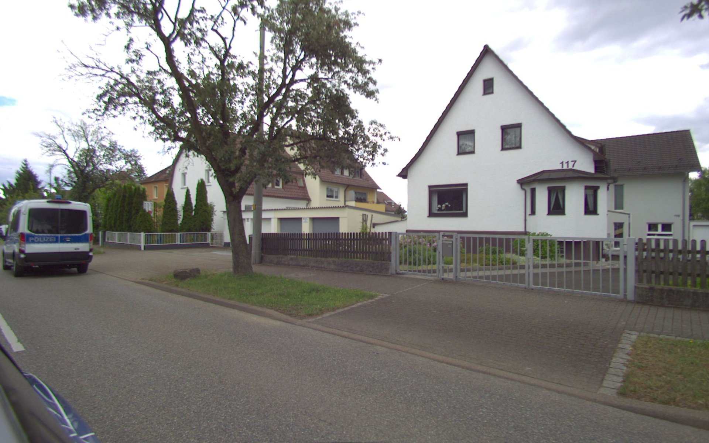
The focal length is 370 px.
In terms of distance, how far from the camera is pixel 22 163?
76.9 meters

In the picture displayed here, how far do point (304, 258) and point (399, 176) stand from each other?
346 inches

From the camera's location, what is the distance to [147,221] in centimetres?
2391

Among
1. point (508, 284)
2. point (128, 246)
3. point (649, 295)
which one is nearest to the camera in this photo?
point (649, 295)

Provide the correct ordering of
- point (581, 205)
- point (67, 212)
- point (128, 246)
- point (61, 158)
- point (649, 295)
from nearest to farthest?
point (649, 295) → point (67, 212) → point (581, 205) → point (61, 158) → point (128, 246)

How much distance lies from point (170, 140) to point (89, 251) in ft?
16.4

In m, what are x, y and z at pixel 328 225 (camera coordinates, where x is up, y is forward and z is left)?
(-0.30, 20.82, 1.19)

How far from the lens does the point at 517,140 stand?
1723 cm

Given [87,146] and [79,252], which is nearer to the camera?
[79,252]

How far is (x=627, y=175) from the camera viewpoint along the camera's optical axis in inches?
1089

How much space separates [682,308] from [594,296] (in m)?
1.32

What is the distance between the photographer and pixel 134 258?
60.2ft

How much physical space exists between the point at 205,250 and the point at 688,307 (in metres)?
24.6

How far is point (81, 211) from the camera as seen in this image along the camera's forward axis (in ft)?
40.3

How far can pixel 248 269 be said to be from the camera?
1024cm

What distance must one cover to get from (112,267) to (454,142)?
16.5 meters

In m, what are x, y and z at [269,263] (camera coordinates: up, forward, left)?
(-1.61, 14.00, 3.03)

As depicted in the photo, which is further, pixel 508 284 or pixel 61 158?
pixel 61 158

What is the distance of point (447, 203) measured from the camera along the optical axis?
2213cm

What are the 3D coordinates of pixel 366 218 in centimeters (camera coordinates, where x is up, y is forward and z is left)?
(8, 1876, -92)

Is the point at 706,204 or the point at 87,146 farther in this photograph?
the point at 706,204

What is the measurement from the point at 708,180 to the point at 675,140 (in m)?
16.3

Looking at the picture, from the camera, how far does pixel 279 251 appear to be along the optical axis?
13.7 m
